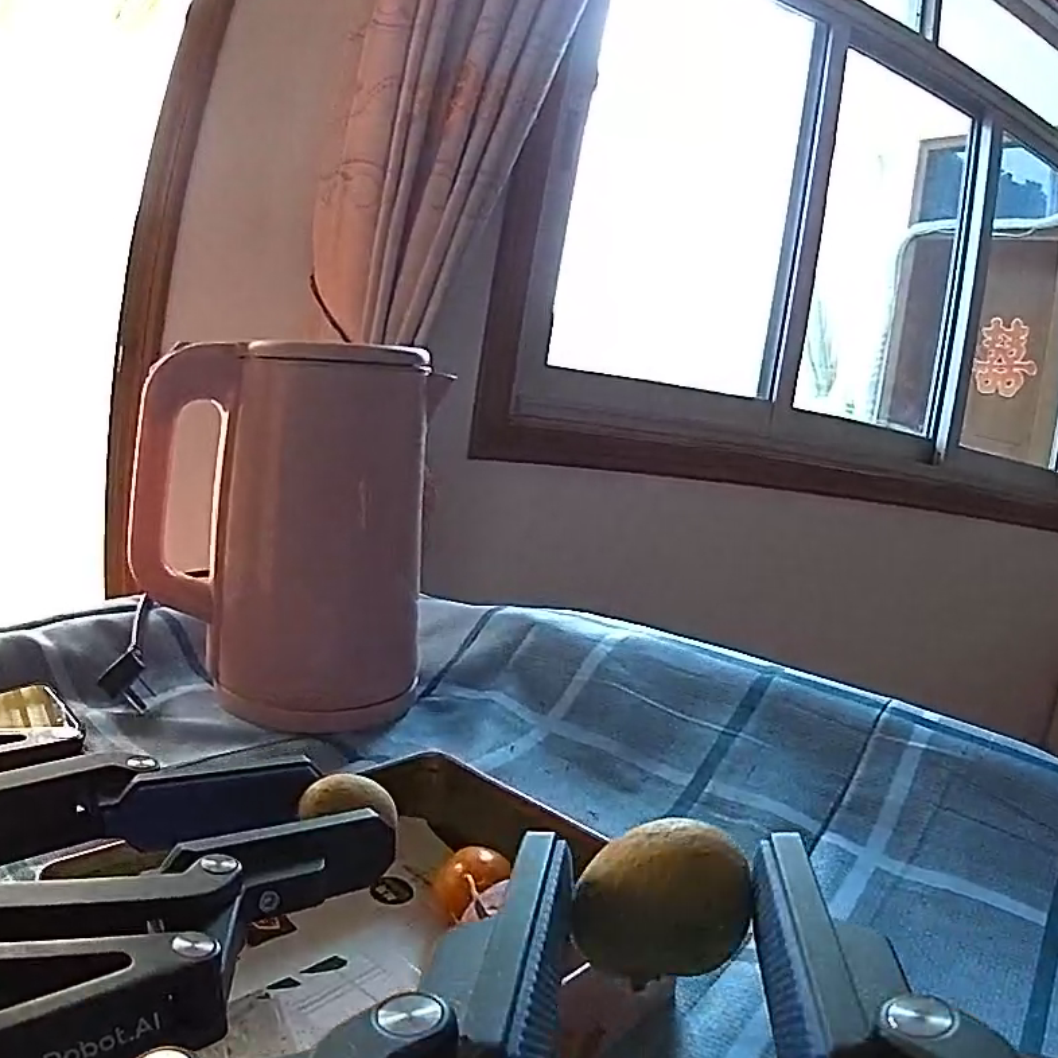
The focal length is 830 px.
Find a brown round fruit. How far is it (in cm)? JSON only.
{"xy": [662, 897], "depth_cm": 11.6}
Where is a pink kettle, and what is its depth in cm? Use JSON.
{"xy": [311, 594], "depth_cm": 45.3}
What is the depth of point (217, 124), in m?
0.856
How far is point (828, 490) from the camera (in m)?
1.612
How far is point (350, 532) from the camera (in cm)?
45.5
